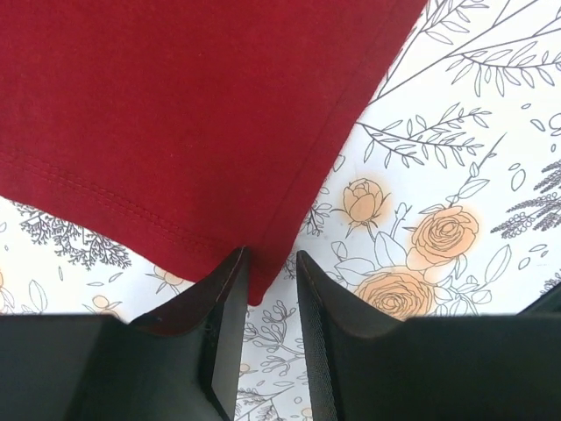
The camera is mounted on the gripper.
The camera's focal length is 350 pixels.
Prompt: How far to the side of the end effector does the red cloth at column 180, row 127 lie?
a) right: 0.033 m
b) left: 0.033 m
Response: b)

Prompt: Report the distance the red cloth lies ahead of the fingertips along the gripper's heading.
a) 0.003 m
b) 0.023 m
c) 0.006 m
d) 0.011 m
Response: b)

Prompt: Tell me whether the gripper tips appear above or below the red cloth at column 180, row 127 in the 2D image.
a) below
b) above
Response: a)

